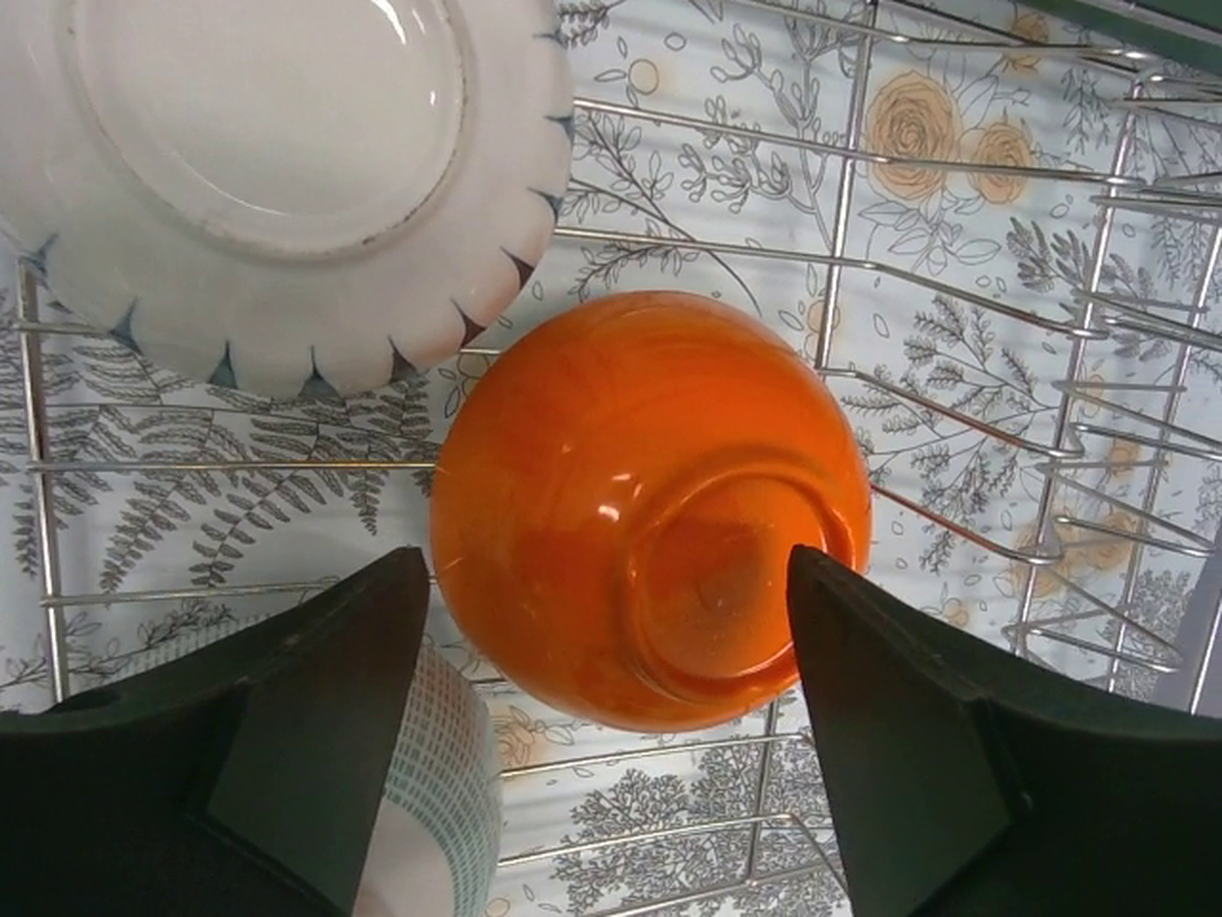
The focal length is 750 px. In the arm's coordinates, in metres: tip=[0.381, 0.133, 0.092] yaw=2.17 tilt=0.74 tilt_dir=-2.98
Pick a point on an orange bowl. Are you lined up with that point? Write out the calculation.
Orange bowl: pixel (638, 463)
Spot straight below the gripper: (604, 563)
Error right in the image ≈ 0.009 m
Error up in the image ≈ 0.020 m
Image right, in the arm's axes = (cos(yaw), sin(yaw)) = (cos(2.17), sin(2.17)) = (-0.564, 0.826)
Image up, in the arm's axes = (-sin(yaw), cos(yaw)) = (-0.826, -0.564)
Move = error right × image right + error up × image up = 0.009 × (-0.564, 0.826) + 0.020 × (-0.826, -0.564) = (-0.022, -0.004) m
Target = tip + move = (0.381, 0.133) + (-0.022, -0.004) = (0.359, 0.129) m
Distance to move = √((-0.022)² + (-0.004)²) = 0.022 m
Lined up (within 0.02 m)? 0.022 ≥ 0.02, so no
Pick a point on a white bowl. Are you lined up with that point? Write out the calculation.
White bowl: pixel (294, 195)
Spot straight below the gripper: (604, 563)
Error right in the image ≈ -0.052 m
Error up in the image ≈ 0.067 m
Image right, in the arm's axes = (cos(yaw), sin(yaw)) = (cos(2.17), sin(2.17)) = (-0.564, 0.826)
Image up, in the arm's axes = (-sin(yaw), cos(yaw)) = (-0.826, -0.564)
Move = error right × image right + error up × image up = -0.052 × (-0.564, 0.826) + 0.067 × (-0.826, -0.564) = (-0.026, -0.081) m
Target = tip + move = (0.381, 0.133) + (-0.026, -0.081) = (0.355, 0.052) m
Distance to move = √((-0.026)² + (-0.081)²) = 0.085 m
Lined up (within 0.02 m)? 0.085 ≥ 0.02, so no
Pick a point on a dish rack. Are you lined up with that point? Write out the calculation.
Dish rack: pixel (1131, 411)
Spot straight below the gripper: (604, 563)
Error right in the image ≈ 0.265 m
Error up in the image ≈ 0.008 m
Image right, in the arm's axes = (cos(yaw), sin(yaw)) = (cos(2.17), sin(2.17)) = (-0.564, 0.826)
Image up, in the arm's axes = (-sin(yaw), cos(yaw)) = (-0.826, -0.564)
Move = error right × image right + error up × image up = 0.265 × (-0.564, 0.826) + 0.008 × (-0.826, -0.564) = (-0.156, 0.214) m
Target = tip + move = (0.381, 0.133) + (-0.156, 0.214) = (0.225, 0.347) m
Distance to move = √((-0.156)² + 0.214²) = 0.265 m
Lined up (within 0.02 m)? 0.265 ≥ 0.02, so no
